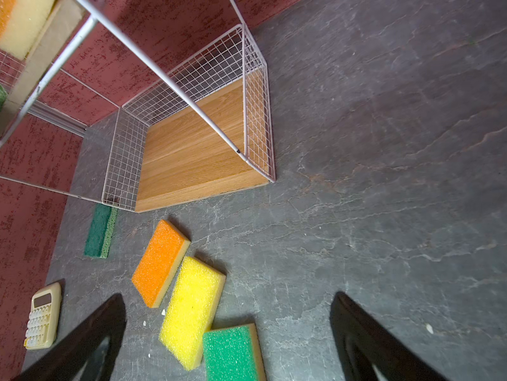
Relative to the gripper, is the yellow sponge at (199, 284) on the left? Yep
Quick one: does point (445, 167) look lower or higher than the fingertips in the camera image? Higher
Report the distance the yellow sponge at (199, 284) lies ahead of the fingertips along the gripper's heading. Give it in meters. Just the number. 0.145
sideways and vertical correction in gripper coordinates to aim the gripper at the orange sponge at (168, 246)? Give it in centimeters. left by 8.9 and down by 15.4
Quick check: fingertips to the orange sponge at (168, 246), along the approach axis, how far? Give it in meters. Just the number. 0.209
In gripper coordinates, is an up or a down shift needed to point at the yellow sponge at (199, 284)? down
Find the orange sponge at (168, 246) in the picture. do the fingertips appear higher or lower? Lower
